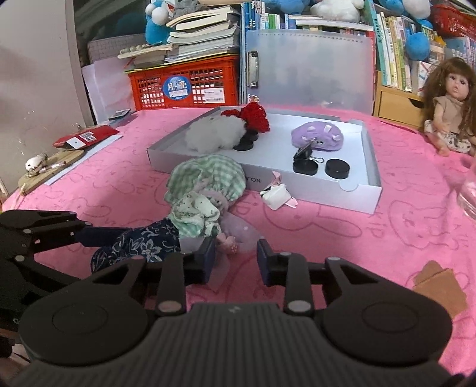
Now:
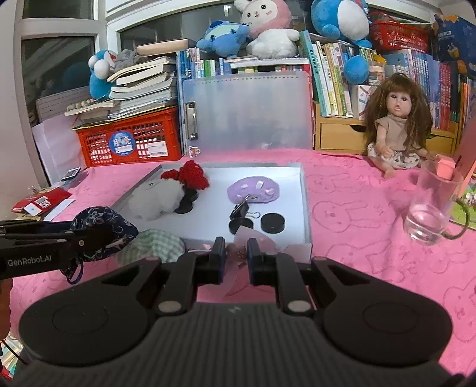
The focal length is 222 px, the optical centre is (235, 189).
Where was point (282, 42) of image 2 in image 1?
[347, 7]
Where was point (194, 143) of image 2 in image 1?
[254, 92]
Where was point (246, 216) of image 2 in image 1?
[310, 159]
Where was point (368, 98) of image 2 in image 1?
[428, 75]
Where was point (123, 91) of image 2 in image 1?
[182, 36]
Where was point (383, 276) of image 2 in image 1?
[440, 240]
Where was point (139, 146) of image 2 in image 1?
[195, 91]
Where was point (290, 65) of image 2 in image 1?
[354, 30]
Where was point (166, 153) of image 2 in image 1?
[222, 100]
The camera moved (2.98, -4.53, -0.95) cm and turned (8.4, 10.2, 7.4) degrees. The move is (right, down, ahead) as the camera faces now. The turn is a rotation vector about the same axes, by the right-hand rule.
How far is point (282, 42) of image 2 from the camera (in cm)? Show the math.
Same point in image 1: (347, 7)
Lens distortion: too large to triangulate
Depth: about 49.5 cm
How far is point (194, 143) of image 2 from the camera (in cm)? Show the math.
Same point in image 1: (254, 92)
Lens distortion: too large to triangulate
Depth: about 55.9 cm
